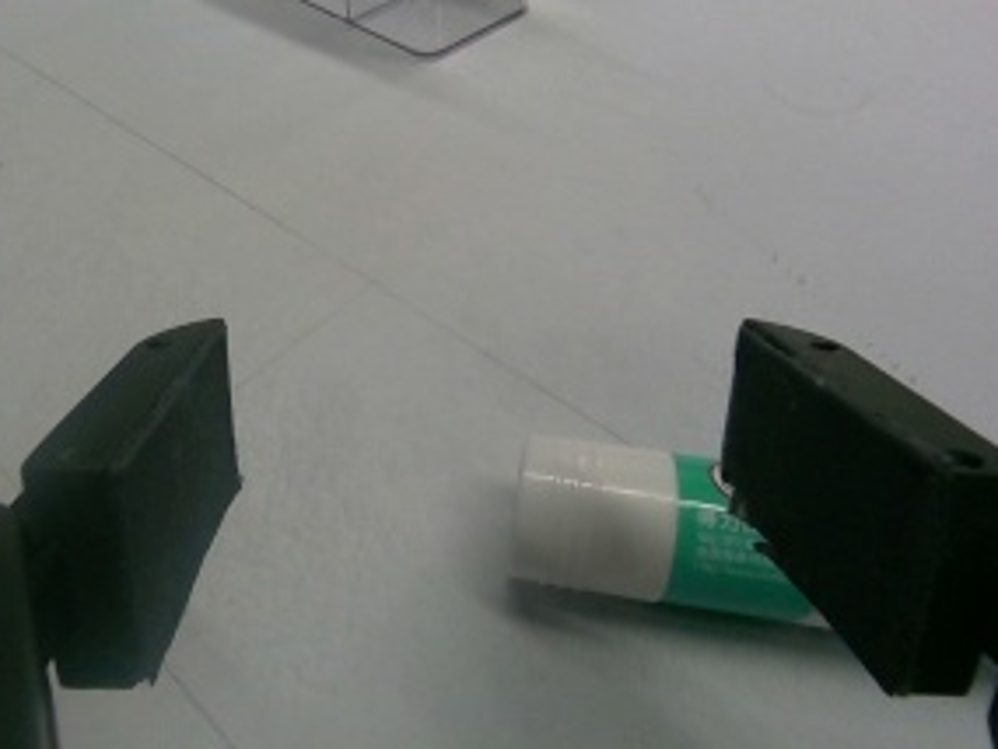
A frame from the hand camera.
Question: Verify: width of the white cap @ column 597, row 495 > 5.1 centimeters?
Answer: no

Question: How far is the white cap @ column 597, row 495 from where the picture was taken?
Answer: 5 inches

